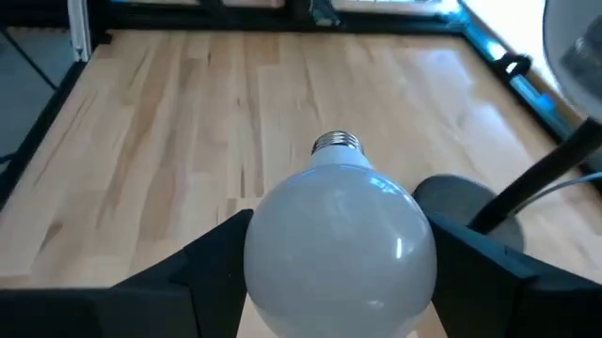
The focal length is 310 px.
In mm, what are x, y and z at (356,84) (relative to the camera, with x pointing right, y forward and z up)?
(87, 525, 152)

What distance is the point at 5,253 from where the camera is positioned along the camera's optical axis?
0.946 feet

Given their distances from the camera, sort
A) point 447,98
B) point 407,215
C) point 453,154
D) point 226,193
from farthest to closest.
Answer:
point 447,98 > point 453,154 > point 226,193 > point 407,215

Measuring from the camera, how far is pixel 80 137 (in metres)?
0.389

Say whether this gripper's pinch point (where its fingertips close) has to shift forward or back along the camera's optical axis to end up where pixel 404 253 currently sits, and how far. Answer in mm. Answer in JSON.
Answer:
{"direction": "back", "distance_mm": 36}

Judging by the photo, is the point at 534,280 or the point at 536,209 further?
the point at 536,209

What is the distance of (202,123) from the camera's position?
42.6 cm

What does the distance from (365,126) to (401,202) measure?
38.9cm

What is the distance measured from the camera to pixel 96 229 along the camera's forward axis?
1.026ft

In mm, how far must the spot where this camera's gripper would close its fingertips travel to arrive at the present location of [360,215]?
36

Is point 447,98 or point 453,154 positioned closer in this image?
point 453,154

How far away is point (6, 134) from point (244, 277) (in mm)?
468

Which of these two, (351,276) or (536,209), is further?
(536,209)

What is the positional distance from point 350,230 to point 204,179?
32.2 cm

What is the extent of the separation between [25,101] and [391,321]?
0.554 m

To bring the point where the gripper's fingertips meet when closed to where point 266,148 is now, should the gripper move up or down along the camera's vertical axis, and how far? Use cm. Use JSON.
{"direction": "up", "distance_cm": 5.0}

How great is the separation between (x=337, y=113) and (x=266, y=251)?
413 mm

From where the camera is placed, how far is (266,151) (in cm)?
40.4

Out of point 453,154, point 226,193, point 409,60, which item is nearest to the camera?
point 226,193

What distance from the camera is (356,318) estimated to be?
0.231ft

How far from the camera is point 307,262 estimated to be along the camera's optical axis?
0.234 feet

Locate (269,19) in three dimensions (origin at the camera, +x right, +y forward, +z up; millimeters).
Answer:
(-74, 605, 305)

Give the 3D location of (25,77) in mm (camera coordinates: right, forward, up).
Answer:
(-421, 454, 142)

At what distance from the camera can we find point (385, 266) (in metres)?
0.071

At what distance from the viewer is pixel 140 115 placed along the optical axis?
0.425m

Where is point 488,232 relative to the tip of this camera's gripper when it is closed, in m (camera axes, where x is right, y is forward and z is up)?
(0.181, 0.209, -0.045)

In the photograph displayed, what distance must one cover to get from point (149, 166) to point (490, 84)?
593 millimetres
